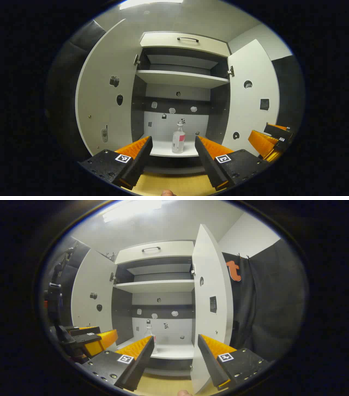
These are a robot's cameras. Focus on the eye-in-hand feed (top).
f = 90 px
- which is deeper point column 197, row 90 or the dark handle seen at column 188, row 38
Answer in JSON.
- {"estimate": "point column 197, row 90"}
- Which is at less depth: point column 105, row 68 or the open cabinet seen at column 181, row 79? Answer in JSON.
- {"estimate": "point column 105, row 68"}
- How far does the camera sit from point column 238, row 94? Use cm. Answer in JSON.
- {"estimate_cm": 29.9}
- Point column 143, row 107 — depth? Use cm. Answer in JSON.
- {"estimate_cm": 56.8}
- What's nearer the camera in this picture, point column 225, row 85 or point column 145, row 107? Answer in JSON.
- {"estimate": "point column 225, row 85"}
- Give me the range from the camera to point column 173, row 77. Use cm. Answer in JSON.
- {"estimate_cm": 42.7}
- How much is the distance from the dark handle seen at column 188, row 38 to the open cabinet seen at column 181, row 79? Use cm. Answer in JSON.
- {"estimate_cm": 27.1}
